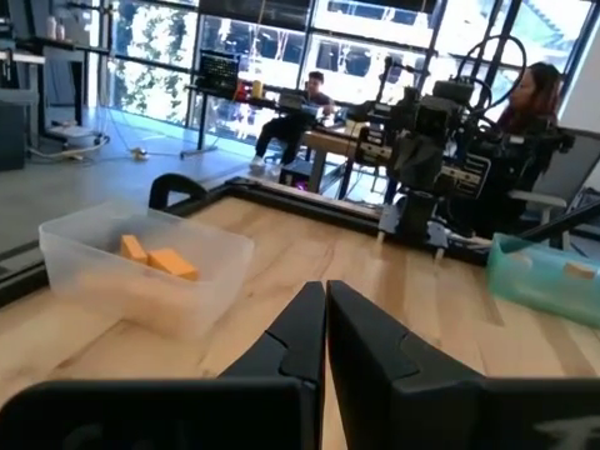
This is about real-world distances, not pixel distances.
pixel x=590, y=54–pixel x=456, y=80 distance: 3.93 meters
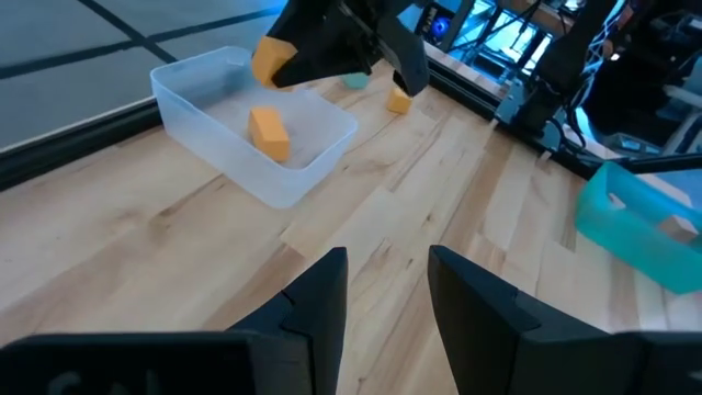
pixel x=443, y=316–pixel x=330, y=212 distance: 0.30 meters
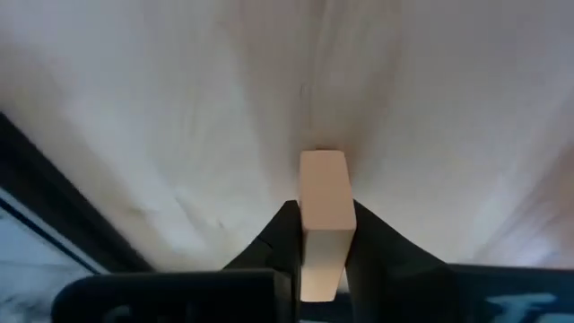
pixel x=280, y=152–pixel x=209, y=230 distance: 0.07 meters
